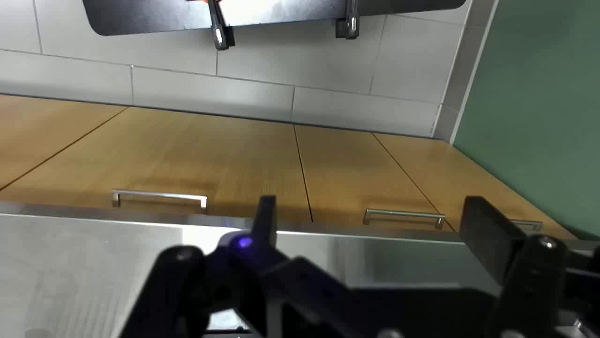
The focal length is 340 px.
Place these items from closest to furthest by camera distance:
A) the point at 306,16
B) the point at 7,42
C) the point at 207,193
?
the point at 306,16
the point at 207,193
the point at 7,42

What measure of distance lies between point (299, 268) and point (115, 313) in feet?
2.351

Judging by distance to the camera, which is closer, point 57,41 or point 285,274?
point 285,274

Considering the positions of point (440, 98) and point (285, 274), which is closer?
point (285, 274)

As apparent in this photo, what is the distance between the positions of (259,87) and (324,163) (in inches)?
20.17

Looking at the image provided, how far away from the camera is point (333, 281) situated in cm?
9.0

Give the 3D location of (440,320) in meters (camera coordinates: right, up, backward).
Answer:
(0.034, -0.037, -0.085)

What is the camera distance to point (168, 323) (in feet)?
0.266

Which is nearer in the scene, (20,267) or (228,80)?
(20,267)

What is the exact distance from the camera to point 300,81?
50.85 inches

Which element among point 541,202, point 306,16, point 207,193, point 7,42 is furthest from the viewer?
point 7,42

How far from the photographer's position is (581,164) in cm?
77.8

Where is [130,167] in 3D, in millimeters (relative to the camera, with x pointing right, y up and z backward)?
(-384, 7, -767)

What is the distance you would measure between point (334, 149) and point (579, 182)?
597 millimetres

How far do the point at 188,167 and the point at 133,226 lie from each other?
0.243 m

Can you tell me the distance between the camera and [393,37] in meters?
1.258

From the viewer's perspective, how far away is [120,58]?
1.213m

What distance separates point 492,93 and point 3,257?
1.295 meters

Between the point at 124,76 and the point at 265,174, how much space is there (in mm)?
771

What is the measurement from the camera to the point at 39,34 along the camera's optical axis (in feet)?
3.805

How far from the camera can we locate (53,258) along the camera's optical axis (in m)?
0.598

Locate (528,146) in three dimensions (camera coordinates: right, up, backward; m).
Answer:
(0.611, 0.064, -0.935)

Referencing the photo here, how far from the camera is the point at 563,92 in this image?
843 millimetres
